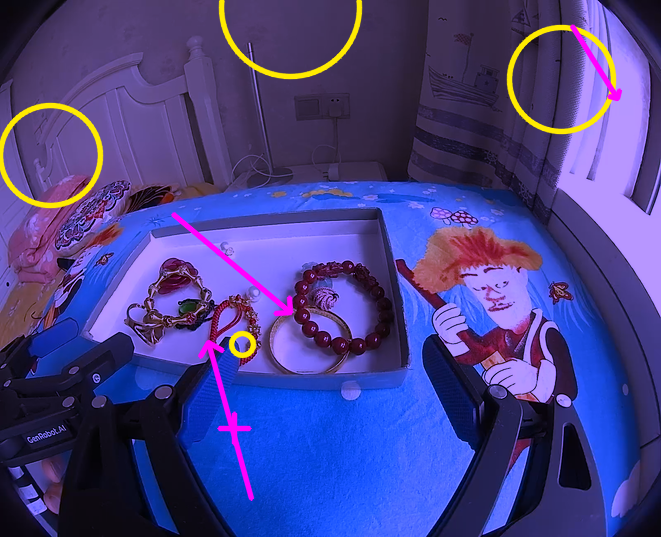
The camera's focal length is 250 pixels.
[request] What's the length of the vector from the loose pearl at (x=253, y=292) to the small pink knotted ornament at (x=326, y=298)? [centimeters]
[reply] 7 centimeters
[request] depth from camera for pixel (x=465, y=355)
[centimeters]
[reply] 16 centimeters
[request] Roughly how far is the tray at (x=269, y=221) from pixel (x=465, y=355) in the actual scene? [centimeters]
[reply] 23 centimeters
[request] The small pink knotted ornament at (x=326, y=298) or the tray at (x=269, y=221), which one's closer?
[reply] The small pink knotted ornament
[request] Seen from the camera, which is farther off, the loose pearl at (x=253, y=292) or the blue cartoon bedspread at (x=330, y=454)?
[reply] The loose pearl
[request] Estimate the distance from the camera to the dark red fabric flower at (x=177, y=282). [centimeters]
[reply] 22 centimeters
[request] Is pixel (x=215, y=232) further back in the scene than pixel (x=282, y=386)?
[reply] Yes
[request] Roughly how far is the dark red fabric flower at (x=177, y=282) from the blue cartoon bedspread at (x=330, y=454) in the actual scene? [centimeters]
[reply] 21 centimeters
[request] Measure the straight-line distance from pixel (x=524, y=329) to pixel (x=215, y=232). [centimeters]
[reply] 33 centimeters
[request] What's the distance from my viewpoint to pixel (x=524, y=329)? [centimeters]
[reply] 17 centimeters
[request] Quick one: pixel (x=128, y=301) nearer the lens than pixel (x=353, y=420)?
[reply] No
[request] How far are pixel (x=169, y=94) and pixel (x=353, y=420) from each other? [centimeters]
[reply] 102 centimeters
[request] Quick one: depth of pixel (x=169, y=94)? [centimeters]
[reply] 58 centimeters
